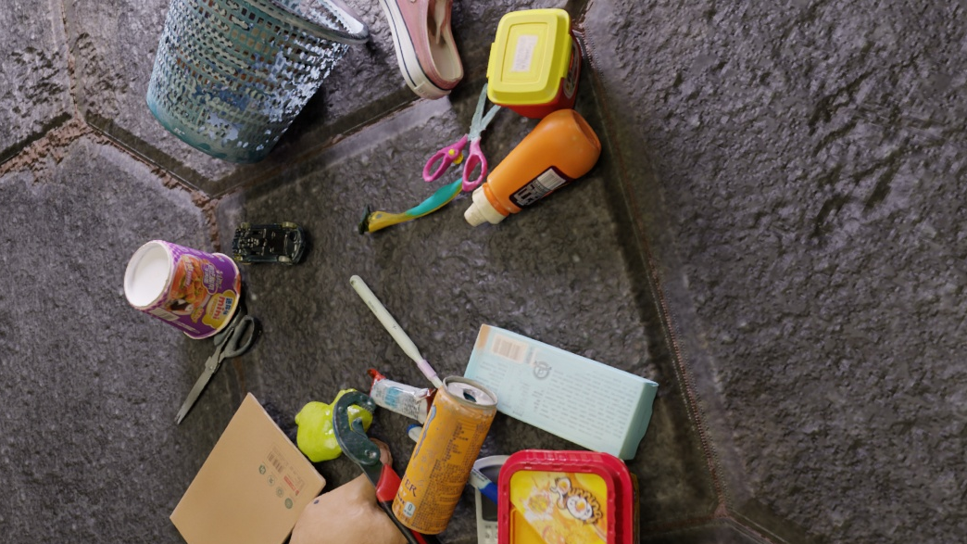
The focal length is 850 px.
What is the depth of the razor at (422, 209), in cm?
91.1
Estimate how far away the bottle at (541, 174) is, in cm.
83.6
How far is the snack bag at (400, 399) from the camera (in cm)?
88.7
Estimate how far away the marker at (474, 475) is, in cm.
84.5
